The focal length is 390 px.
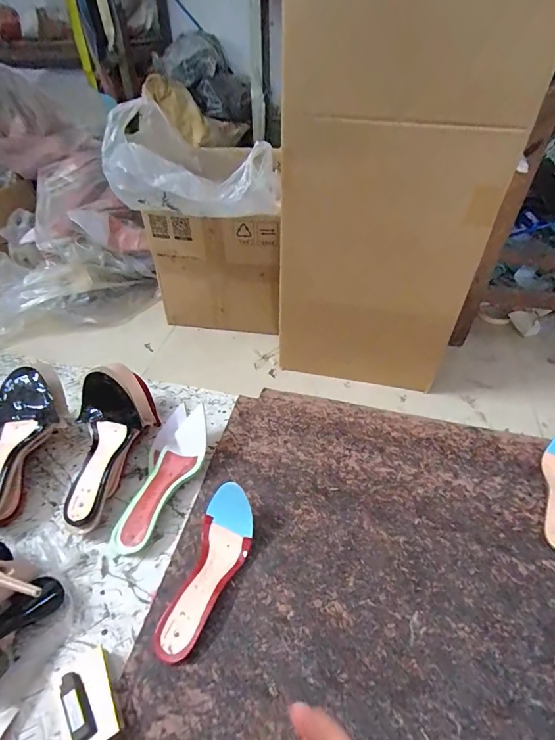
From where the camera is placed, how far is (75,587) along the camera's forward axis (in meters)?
0.547

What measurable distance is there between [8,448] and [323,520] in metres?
0.506

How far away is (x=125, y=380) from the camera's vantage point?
0.668 metres

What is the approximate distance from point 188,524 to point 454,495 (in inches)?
16.88

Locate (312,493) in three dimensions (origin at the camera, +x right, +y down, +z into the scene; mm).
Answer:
(58, 203, 647)

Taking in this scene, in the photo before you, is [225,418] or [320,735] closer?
[320,735]

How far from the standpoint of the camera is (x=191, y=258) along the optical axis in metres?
0.833

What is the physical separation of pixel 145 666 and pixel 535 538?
0.569m

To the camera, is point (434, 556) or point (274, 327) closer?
point (434, 556)

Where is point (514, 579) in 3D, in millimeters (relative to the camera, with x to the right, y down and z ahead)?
(331, 293, 550)

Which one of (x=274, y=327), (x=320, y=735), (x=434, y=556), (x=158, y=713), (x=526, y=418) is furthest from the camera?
(x=274, y=327)

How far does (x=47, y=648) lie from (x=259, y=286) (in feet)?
2.274

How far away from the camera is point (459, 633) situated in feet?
1.652

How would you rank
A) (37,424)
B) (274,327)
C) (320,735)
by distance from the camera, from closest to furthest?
(320,735) → (37,424) → (274,327)

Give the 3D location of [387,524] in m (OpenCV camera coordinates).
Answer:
(0.170, 0.238, 0.608)

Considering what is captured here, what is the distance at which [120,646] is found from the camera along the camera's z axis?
0.497 meters

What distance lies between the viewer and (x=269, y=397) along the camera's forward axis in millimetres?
793

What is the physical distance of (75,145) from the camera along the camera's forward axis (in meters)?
1.045

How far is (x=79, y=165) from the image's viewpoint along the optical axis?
105.4cm

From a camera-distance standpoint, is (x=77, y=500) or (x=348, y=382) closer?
(x=77, y=500)

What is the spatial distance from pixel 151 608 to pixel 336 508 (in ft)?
0.974

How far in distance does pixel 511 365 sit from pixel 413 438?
332mm

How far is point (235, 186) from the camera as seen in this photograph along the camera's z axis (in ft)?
2.214
